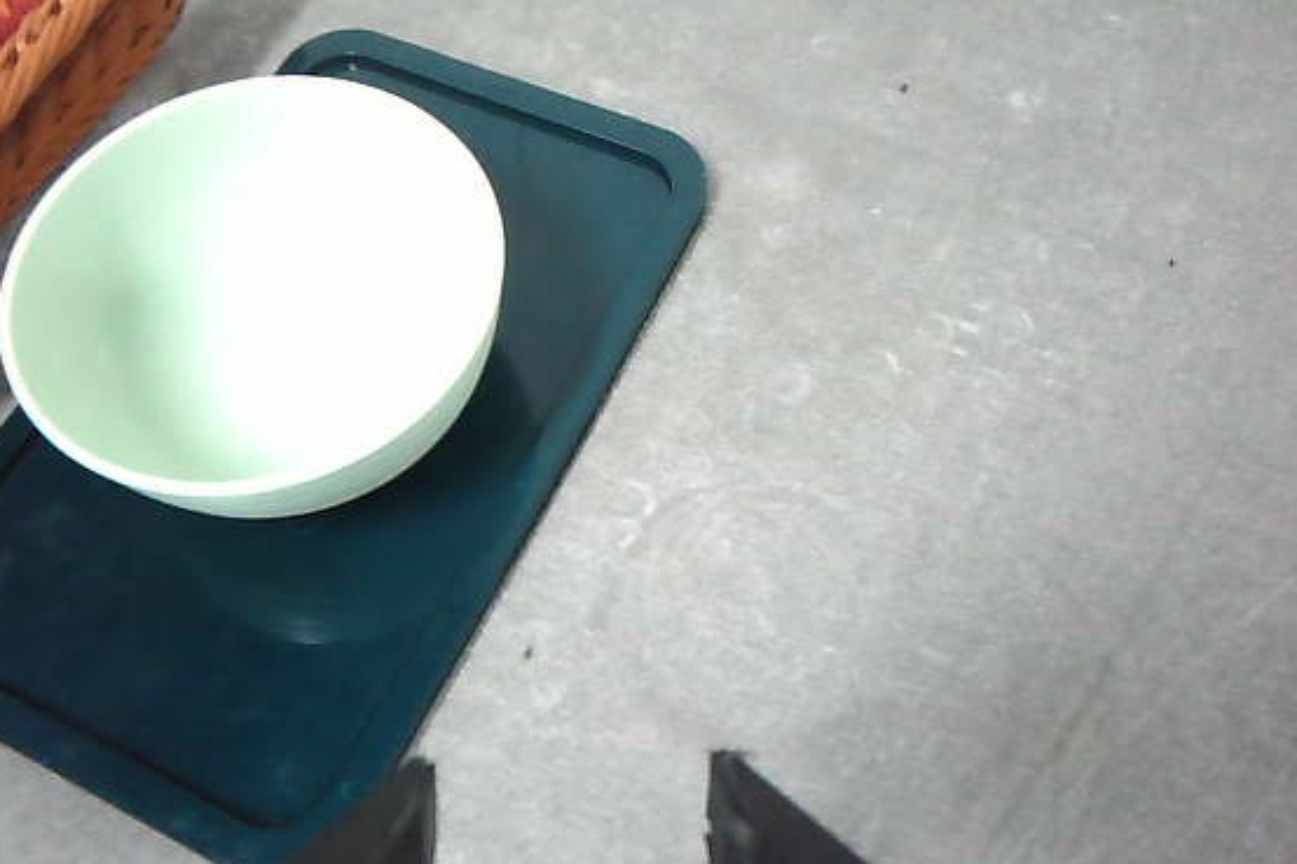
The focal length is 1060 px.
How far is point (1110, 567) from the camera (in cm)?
29.9
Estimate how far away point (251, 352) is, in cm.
33.0
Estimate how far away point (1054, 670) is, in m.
0.29
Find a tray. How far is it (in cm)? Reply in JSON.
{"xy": [228, 677], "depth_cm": 29.8}
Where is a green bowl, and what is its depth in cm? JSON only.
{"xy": [249, 305], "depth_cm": 33.2}
